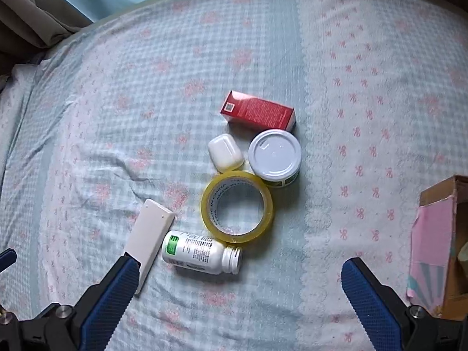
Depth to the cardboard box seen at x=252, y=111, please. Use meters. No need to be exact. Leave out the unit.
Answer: 0.33
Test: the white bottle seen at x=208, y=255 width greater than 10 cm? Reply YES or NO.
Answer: NO
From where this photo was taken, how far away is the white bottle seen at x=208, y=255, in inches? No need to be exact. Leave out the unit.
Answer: 12
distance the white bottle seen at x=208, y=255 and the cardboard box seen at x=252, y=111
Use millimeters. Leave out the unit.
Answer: 207
